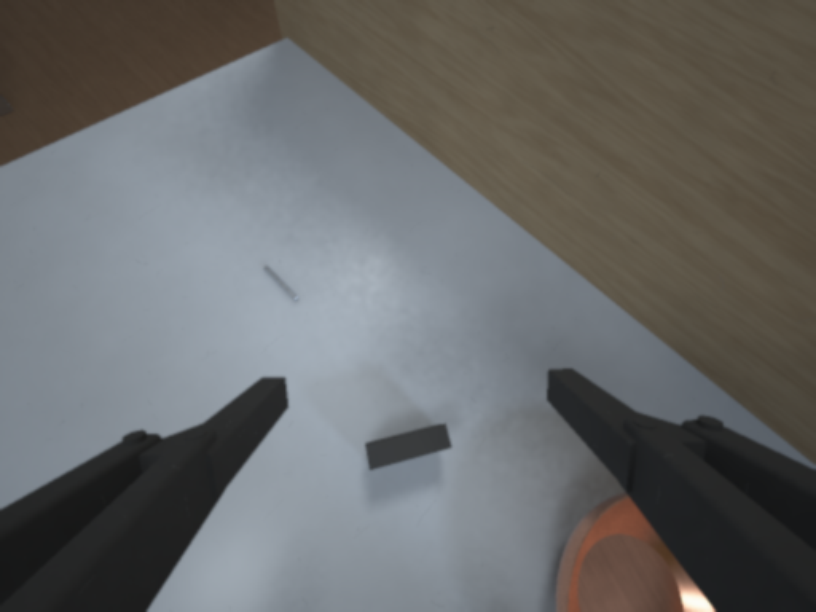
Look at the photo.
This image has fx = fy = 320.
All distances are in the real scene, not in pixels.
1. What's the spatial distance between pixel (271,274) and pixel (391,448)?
17.0 centimeters
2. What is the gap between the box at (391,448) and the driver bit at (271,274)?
12.5 centimeters
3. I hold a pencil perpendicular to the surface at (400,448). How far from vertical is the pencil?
0°
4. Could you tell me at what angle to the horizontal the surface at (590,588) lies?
0°
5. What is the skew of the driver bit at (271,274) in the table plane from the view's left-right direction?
44°
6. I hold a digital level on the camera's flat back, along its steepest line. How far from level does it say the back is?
22°
